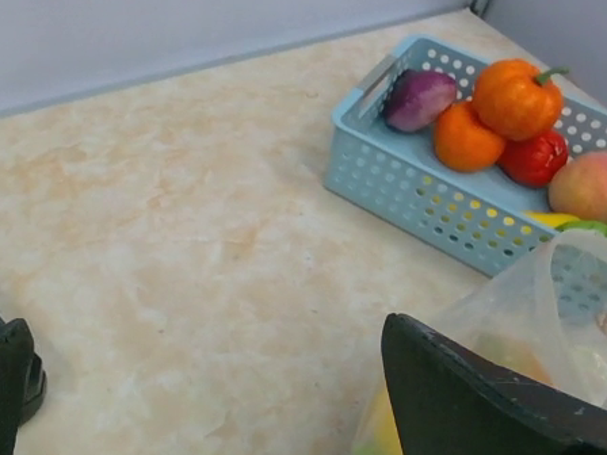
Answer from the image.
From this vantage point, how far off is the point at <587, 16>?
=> I'd estimate 0.862 m.
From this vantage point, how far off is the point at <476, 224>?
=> I'd estimate 0.535 m.
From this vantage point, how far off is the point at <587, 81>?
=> I'd estimate 0.887 m.
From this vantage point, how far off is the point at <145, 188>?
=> I'd estimate 0.551 m.
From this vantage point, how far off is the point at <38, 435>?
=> I'd estimate 0.377 m.
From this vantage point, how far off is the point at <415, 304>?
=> I'd estimate 0.528 m.
